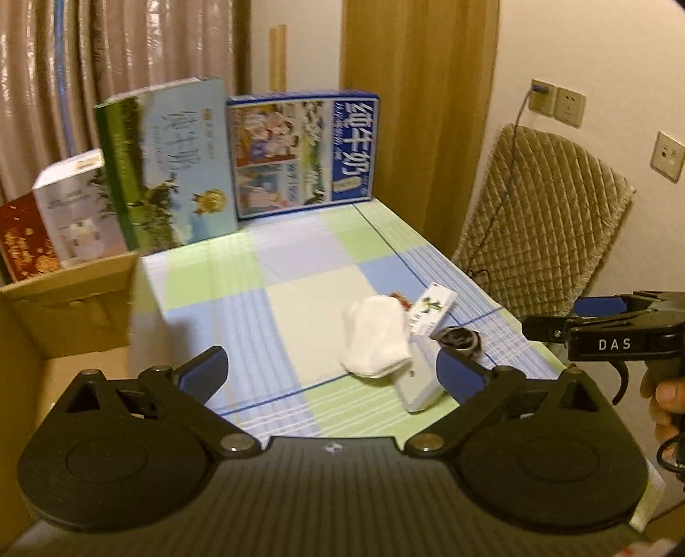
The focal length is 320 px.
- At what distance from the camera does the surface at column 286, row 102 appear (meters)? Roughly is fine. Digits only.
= 0.48
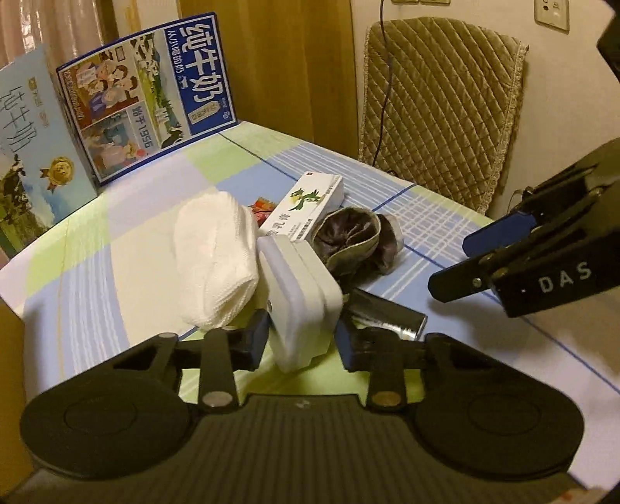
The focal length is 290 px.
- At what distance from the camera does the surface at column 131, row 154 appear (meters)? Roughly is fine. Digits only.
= 0.41
